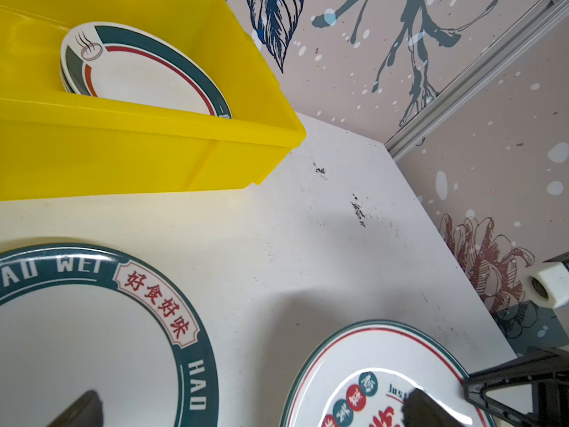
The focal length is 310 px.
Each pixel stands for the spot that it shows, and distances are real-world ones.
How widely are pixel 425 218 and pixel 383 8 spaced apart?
0.395m

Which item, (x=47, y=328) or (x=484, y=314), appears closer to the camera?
(x=47, y=328)

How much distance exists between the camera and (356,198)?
55.5 cm

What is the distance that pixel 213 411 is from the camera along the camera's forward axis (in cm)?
20.0

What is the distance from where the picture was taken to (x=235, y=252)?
31.2 centimetres

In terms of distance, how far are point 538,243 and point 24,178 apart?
31.71 inches

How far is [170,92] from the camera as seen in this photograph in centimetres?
35.1

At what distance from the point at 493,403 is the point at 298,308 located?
17.7cm

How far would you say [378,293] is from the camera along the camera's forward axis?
0.437 meters

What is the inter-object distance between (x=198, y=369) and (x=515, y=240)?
0.699 m

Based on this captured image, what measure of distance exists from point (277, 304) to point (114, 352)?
0.159 m

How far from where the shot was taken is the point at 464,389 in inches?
11.04

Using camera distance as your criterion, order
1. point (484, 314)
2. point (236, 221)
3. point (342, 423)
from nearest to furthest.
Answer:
1. point (342, 423)
2. point (236, 221)
3. point (484, 314)

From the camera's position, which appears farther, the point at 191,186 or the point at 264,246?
the point at 264,246

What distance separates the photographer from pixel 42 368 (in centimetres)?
16.2

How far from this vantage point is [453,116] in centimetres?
77.5

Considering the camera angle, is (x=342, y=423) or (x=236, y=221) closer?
(x=342, y=423)

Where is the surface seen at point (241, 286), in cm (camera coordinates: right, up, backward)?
(-4.3, -6.6, -29.3)

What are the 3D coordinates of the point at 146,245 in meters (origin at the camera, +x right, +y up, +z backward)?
(-0.120, -0.026, -0.253)

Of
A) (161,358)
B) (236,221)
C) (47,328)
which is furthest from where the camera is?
(236,221)

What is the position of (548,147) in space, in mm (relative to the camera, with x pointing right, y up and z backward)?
(494, 114, -647)

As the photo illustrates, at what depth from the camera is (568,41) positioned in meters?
0.640

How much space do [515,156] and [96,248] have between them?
30.43 inches
